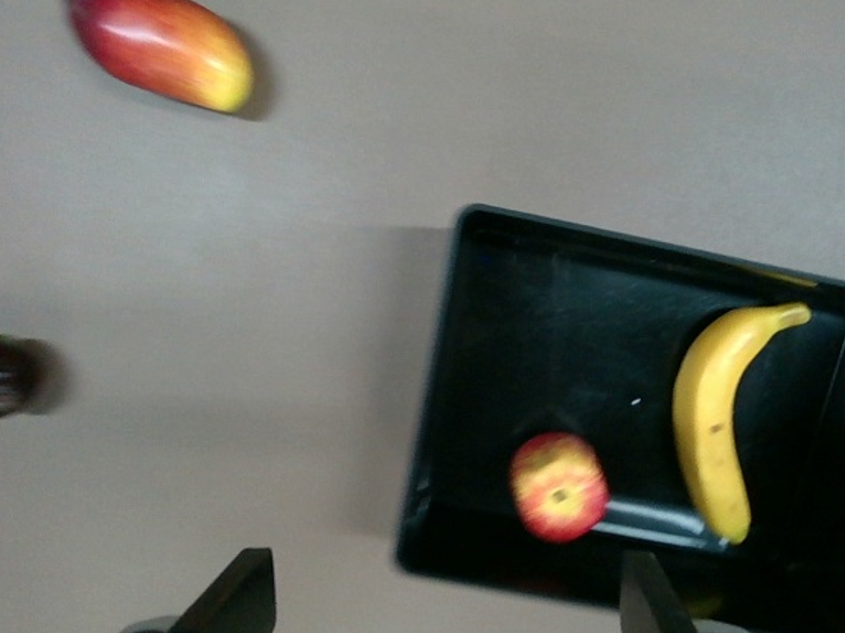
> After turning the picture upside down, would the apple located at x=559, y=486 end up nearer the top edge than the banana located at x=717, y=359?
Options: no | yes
yes
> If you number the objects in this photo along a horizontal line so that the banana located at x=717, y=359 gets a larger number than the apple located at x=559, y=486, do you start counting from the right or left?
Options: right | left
left
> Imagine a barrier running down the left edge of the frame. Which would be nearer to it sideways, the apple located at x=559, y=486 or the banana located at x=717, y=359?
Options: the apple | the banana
the apple
